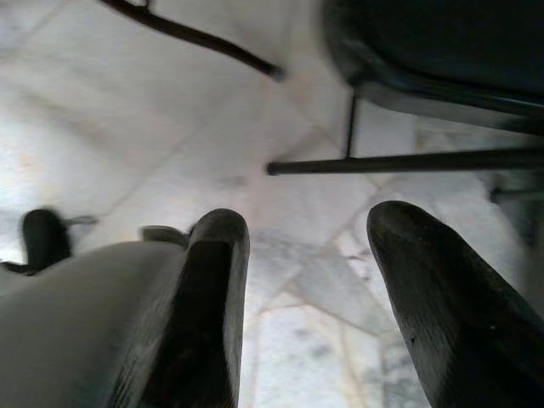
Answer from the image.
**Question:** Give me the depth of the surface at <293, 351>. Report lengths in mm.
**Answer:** 647 mm.

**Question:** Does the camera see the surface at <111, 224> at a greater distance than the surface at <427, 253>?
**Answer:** Yes.

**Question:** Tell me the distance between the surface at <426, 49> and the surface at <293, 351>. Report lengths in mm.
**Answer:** 578 mm.

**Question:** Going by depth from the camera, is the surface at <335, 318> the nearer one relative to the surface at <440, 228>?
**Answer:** No.

